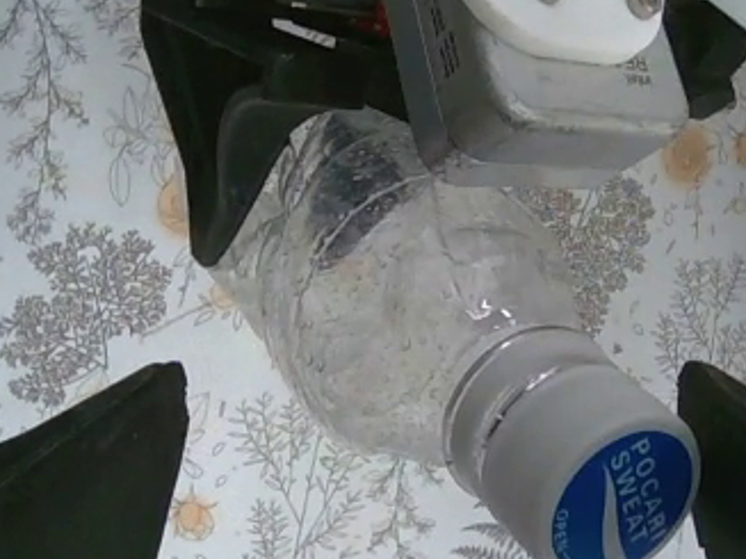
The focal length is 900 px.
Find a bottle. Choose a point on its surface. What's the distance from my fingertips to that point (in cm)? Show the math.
Where the fingertips would meet: at (428, 381), depth: about 14.9 cm
Bottle: at (407, 300), depth: about 15.5 cm
Ahead = object depth - fingertip depth = 15.5 - 14.9 = 0.6 cm
Right of the fingertips: about -0.4 cm
Down from the fingertips: about -1.3 cm
Distance = sqrt(ahead^2 + right^2 + down^2) = sqrt(0.6^2 + (-0.4)^2 + (-1.3)^2) = 1.5 cm
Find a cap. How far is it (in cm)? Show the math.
Pixel: (589, 466)
Opposite edges: (497, 380), (662, 544)
Size in pixels = sqrt((662 - 497)^2 + (544 - 380)^2) = 233 px
Real size: about 3.5 cm
Distance from the camera = focal length * real size / size in pixels = 900 * 3.5 / 233 = 13.5 cm
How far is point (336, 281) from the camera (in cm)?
16.5
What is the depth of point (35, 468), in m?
0.096
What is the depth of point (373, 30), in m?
0.185
